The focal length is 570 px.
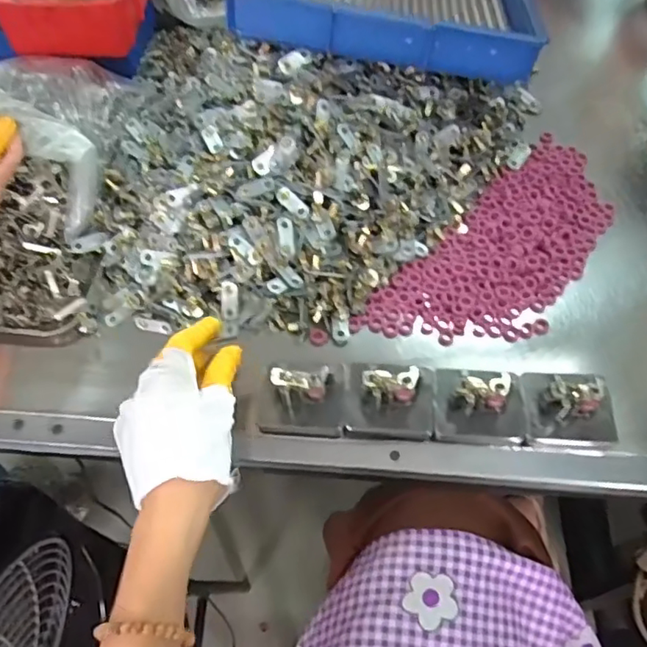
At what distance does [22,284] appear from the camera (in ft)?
1.640

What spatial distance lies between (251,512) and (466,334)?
2.779ft

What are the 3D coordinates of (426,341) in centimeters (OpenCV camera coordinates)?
(8.5, 1.5, 47.4)

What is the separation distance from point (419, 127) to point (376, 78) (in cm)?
6.6

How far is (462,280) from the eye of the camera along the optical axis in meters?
0.493

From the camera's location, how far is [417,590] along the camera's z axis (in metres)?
0.412

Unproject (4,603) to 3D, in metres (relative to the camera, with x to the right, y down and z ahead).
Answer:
(-0.257, 0.225, 0.462)

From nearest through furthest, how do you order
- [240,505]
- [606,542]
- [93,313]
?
1. [93,313]
2. [606,542]
3. [240,505]

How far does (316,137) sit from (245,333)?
18.5cm

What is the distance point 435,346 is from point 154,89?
1.448 ft

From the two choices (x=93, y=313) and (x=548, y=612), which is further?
(x=93, y=313)

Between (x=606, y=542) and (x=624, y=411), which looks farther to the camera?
(x=606, y=542)

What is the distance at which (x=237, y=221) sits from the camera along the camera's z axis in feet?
1.583

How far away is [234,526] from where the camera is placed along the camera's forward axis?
1151mm

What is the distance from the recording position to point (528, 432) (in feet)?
1.355

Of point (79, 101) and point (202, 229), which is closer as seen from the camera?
point (202, 229)

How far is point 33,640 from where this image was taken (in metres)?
0.496

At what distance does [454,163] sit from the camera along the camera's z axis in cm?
55.1

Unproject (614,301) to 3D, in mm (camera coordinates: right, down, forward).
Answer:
(247, -19, 488)

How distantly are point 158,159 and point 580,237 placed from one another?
0.393m

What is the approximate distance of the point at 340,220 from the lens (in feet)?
1.593

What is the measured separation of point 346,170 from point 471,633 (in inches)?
14.64

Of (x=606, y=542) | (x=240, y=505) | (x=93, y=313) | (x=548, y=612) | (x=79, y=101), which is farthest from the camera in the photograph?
(x=240, y=505)
